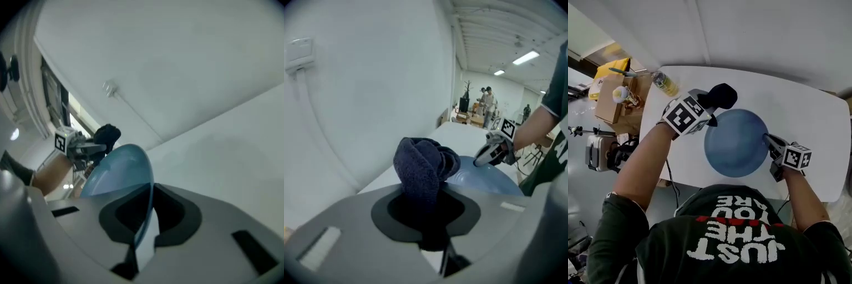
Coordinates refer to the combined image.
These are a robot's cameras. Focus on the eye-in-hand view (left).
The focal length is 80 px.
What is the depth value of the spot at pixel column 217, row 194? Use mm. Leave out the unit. 109
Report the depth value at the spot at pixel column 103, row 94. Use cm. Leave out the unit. 55.1
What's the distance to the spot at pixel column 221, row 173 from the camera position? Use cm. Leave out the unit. 12.8
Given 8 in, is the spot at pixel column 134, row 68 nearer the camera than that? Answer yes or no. No
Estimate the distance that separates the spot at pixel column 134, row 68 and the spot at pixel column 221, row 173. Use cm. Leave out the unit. 55.4
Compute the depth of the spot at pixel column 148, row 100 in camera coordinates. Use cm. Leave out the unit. 43.9
